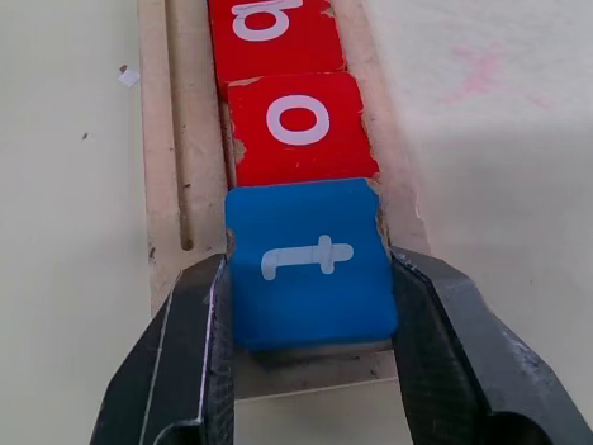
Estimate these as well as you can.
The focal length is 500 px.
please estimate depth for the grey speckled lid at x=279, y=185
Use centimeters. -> This photo doesn't show any grey speckled lid.
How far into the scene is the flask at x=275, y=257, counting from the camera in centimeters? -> I'd need a view that shows the flask, and this one doesn't.
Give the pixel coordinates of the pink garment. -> I can't answer that: there isn't a pink garment in the photo.
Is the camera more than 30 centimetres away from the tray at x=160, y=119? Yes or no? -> no
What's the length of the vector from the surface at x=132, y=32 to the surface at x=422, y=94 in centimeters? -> Close to 7.7 centimetres.
